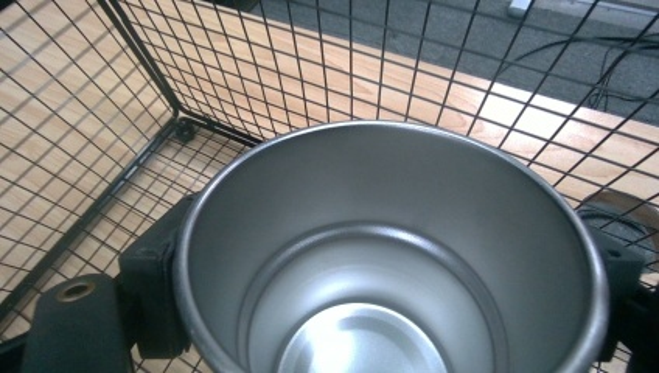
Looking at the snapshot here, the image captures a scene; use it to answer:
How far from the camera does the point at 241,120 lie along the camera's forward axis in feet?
0.72

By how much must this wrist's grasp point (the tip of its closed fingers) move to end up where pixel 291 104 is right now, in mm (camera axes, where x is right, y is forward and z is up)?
(-37, 137, 67)

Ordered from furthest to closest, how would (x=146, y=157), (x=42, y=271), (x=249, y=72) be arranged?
(x=249, y=72)
(x=146, y=157)
(x=42, y=271)

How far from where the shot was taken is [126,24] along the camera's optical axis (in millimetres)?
183

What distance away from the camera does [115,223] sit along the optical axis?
209 mm

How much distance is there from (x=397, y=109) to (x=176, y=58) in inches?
7.43

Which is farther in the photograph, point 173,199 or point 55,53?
point 55,53

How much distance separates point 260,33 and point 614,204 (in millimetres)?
285

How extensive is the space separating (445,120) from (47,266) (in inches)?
10.48

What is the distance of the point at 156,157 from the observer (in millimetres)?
234

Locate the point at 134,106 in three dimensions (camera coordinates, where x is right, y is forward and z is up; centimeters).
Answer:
(-15.0, 25.9, 6.1)

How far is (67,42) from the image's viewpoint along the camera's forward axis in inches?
12.10

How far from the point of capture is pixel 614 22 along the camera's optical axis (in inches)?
41.27

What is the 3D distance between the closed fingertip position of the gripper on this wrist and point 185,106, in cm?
18.8

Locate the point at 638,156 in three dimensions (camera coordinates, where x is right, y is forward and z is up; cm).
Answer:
(19.3, 21.0, 1.9)

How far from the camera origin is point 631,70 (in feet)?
2.97

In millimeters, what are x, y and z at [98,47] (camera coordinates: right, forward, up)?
(-205, 299, 124)

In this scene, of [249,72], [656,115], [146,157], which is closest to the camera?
[146,157]

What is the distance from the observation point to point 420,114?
0.786 ft

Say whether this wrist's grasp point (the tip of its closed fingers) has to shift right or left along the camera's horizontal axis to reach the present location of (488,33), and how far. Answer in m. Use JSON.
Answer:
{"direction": "right", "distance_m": 0.468}

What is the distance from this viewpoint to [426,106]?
24.2 cm

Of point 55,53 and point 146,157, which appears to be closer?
point 146,157

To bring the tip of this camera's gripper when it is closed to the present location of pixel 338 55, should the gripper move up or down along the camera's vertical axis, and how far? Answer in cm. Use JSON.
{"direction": "up", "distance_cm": 11.2}

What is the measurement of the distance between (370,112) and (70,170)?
0.22m

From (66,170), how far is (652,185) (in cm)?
37.9

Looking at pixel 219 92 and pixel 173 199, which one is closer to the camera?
pixel 173 199
